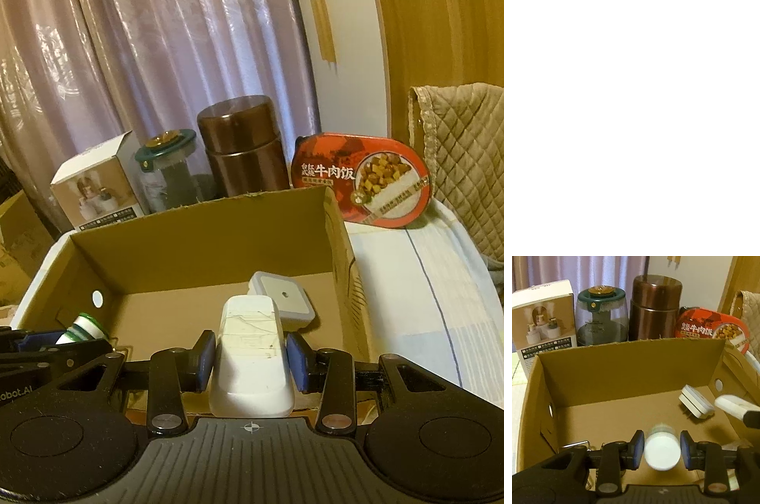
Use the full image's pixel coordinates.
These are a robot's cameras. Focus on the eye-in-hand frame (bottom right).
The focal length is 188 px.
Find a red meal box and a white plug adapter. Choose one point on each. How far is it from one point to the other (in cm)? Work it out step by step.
Red meal box: at (713, 330), depth: about 44.8 cm
White plug adapter: at (695, 402), depth: about 31.6 cm
Gap across the image: about 18.7 cm
Depth gap = 44.8 - 31.6 = 13.2 cm
Straight-line distance = sqrt(gap across the image^2 + depth gap^2) = sqrt(18.7^2 + 13.2^2) = 22.9 cm
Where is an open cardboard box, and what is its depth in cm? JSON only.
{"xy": [627, 365], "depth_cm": 29.8}
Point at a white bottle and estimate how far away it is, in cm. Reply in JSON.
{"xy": [661, 452], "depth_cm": 12.9}
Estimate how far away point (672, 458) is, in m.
0.129
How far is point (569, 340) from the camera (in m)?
0.330
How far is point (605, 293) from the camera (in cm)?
32.2
